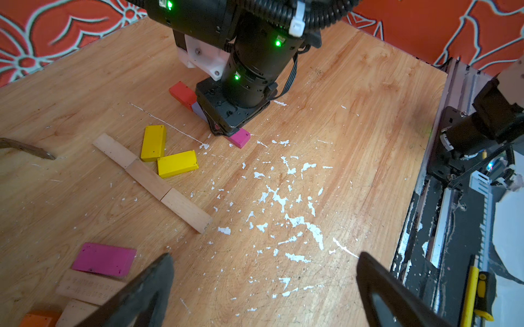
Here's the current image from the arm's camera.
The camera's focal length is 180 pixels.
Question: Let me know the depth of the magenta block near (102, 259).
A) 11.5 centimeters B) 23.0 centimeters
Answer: B

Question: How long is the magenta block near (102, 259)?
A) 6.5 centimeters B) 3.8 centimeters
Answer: A

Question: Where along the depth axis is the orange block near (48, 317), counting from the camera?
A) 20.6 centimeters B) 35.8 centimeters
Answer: A

